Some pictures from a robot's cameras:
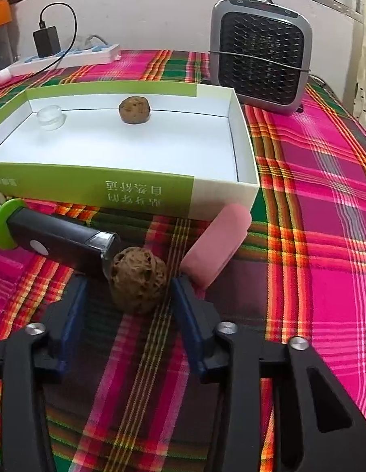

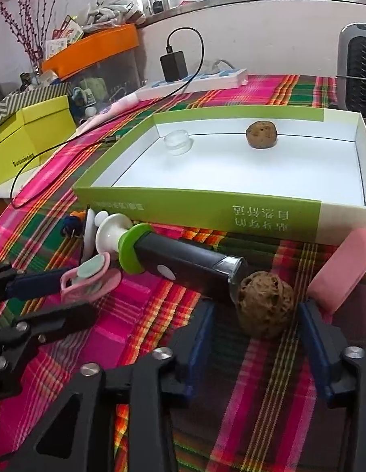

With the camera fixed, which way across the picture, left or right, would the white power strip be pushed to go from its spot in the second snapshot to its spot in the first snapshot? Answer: Left.
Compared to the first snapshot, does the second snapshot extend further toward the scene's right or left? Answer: Left.
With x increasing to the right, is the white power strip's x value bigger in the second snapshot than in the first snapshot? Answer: Yes.
